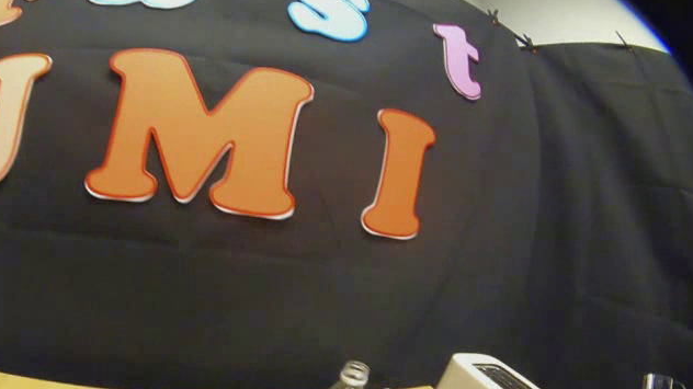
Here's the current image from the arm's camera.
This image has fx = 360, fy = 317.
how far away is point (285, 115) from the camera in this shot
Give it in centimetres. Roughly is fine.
about 60 cm

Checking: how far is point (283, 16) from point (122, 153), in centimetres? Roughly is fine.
about 44 cm

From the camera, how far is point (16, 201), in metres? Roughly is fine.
about 0.37 m

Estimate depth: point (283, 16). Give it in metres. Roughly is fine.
about 0.62 m

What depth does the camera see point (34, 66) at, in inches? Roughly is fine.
about 15 in

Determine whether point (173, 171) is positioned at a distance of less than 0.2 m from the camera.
no

